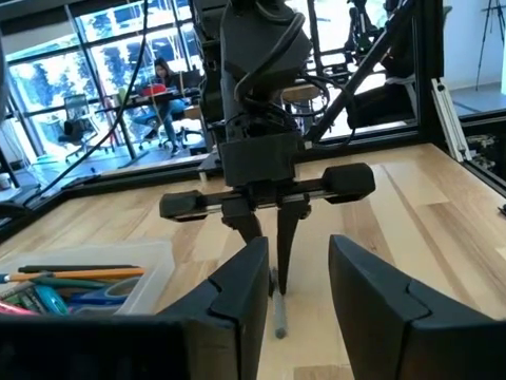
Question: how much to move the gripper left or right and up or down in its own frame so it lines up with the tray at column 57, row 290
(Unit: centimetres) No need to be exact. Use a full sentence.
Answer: In gripper coordinates, pointing the fingers straight at the tray at column 57, row 290 calls for a shift of 22 cm left and 15 cm down.

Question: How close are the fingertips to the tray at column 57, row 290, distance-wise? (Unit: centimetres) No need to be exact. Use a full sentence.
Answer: The distance from the fingertips to the tray at column 57, row 290 is 33 cm.

